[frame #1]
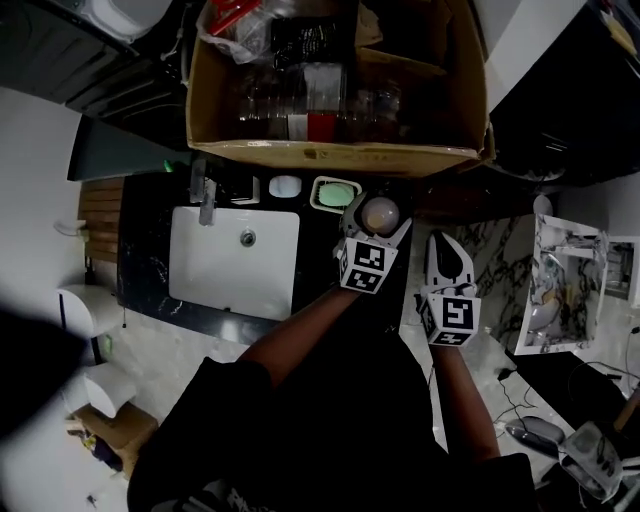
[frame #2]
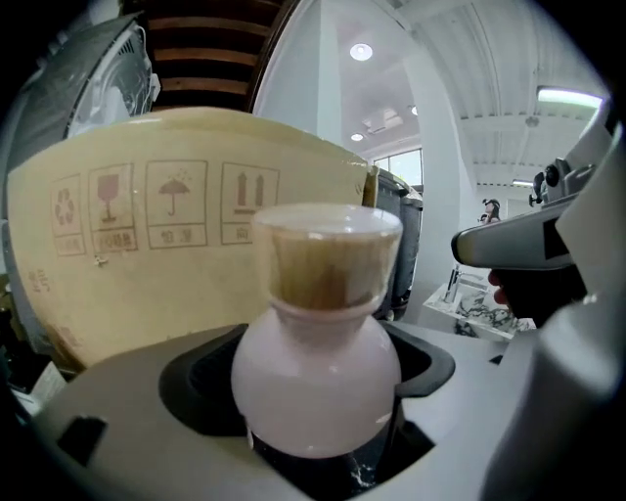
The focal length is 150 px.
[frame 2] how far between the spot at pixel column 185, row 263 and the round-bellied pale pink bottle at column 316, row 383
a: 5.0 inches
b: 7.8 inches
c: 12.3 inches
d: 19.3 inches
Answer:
a: 5.0 inches
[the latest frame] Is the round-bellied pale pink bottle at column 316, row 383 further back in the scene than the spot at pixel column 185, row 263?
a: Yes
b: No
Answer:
b: No
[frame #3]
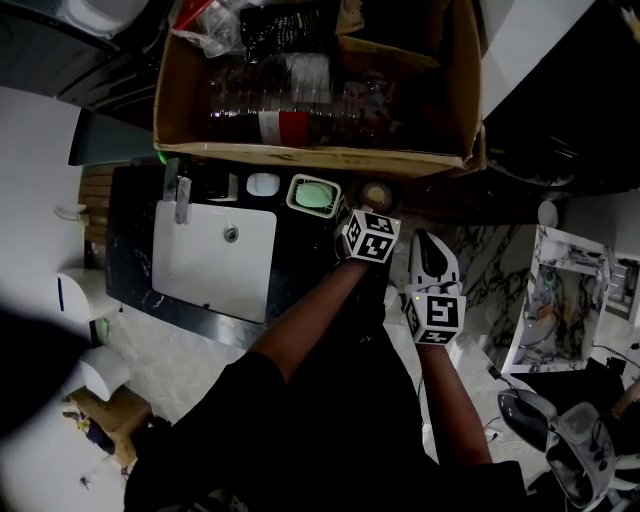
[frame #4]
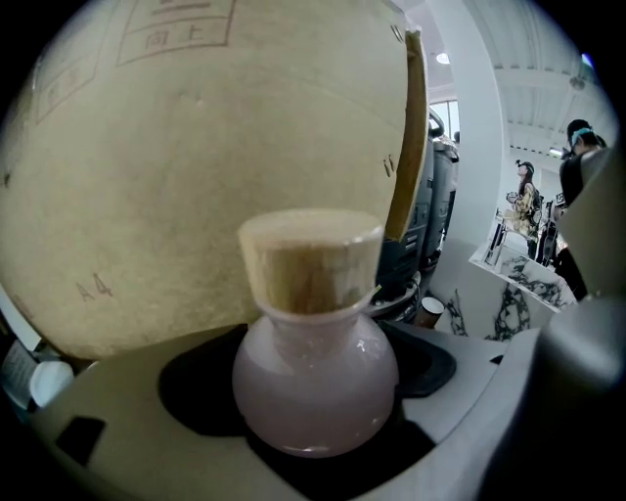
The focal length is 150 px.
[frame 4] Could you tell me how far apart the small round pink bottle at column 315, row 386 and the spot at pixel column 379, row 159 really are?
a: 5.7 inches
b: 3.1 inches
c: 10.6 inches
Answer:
a: 5.7 inches
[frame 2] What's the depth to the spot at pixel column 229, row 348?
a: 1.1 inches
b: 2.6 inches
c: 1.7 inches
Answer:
b: 2.6 inches
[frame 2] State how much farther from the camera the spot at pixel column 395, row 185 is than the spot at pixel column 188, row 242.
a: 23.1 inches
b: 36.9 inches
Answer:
a: 23.1 inches
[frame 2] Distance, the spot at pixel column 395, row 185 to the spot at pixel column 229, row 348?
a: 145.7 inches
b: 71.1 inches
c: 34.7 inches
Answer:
c: 34.7 inches
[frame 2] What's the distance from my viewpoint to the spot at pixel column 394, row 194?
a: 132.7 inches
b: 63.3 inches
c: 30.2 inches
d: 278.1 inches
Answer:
c: 30.2 inches
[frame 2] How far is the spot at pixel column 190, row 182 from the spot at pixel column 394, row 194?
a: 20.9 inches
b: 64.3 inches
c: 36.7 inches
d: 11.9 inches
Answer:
c: 36.7 inches
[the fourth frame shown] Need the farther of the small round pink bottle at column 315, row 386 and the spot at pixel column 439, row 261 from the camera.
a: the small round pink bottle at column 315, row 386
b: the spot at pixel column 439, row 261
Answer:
b: the spot at pixel column 439, row 261
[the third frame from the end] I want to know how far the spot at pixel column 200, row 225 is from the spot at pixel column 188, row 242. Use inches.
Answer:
0.7 inches
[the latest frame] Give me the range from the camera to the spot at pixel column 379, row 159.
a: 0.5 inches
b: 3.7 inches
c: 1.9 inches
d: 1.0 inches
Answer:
b: 3.7 inches
